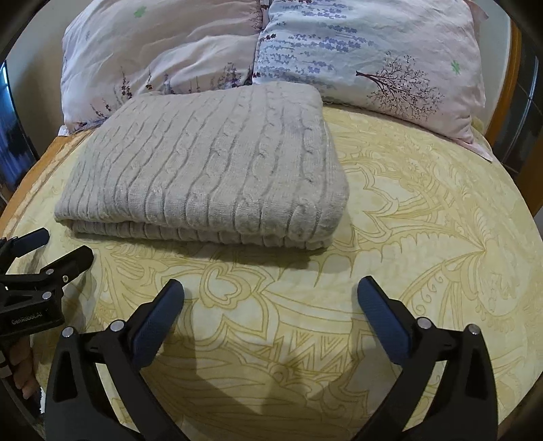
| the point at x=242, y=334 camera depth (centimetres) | 9.9 |
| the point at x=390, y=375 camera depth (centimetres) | 7.8 |
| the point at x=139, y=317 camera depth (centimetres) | 6.9 |
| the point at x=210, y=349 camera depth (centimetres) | 9.3 |
